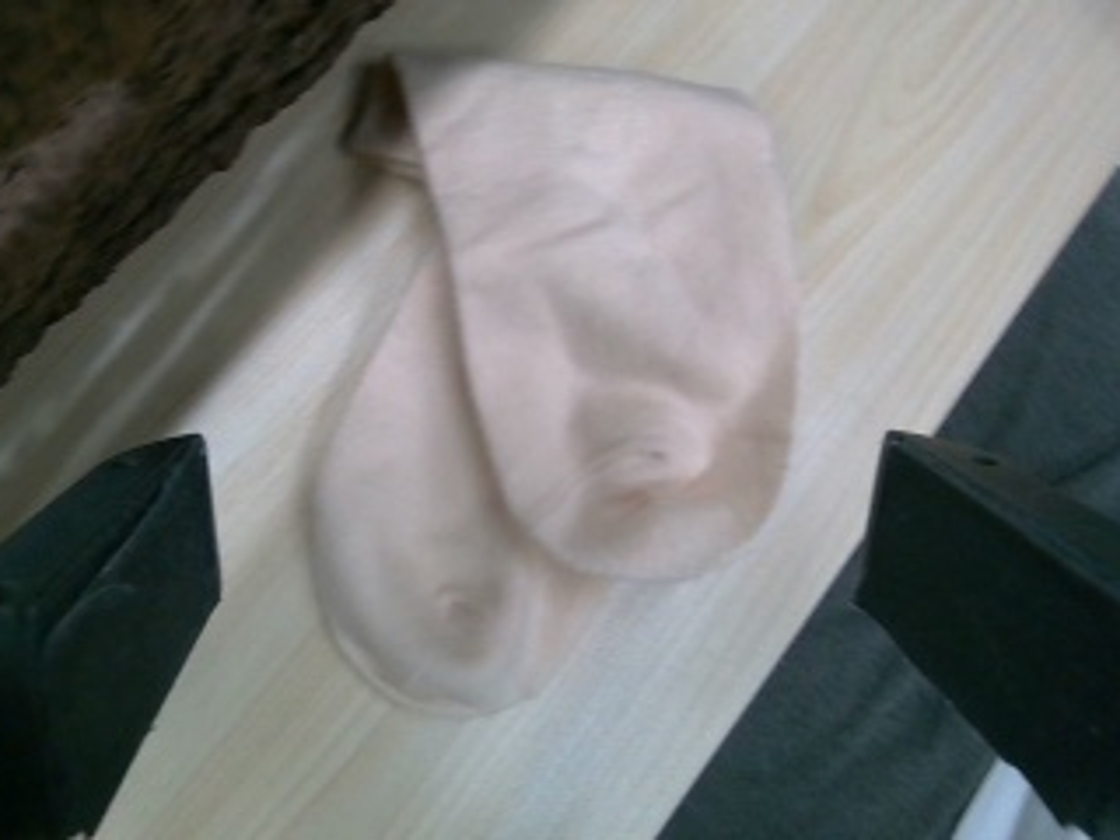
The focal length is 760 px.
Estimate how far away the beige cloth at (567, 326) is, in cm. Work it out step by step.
True size ≈ 16.2 cm
Edge pixels: (527, 694), (595, 71)
Apparent size = √((595 − 527)² + (694 − 71)²) = 627 px
Distance from the camera = focal length × true size ÷ apparent size = 760 × 16.2 ÷ 627 = 19.6 cm
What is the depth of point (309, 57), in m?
0.16
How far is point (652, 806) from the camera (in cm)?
20.1
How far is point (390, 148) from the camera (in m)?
0.18
